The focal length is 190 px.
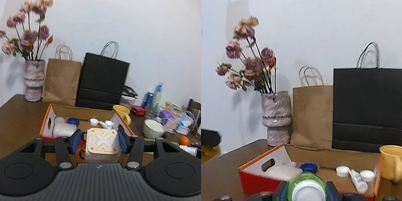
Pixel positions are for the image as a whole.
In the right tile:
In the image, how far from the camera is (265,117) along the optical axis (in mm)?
814

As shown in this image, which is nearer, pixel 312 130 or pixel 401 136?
pixel 401 136

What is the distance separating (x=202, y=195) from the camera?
412 millimetres

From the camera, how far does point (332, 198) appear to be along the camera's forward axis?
95 millimetres

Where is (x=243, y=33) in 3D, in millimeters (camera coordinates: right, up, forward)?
(-198, 240, 598)

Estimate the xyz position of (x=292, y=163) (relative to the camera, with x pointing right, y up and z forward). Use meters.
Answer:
(-0.030, -0.194, 0.560)

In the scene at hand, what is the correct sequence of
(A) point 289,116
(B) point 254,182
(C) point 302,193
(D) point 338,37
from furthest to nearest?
(A) point 289,116
(D) point 338,37
(B) point 254,182
(C) point 302,193

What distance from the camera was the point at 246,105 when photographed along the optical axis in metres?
1.046

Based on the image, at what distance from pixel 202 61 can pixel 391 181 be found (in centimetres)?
136.3

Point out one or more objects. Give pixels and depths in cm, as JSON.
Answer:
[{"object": "green bottle", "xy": [306, 186], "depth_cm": 11.3}]

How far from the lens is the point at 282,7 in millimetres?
872

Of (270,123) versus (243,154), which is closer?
(243,154)

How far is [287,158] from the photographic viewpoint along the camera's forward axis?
0.608 metres

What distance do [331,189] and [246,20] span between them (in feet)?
2.076

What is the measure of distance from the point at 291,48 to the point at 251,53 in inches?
9.65

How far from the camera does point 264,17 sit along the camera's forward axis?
0.928 m

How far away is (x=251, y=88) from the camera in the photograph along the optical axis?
101.2 centimetres

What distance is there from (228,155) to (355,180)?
1.779ft
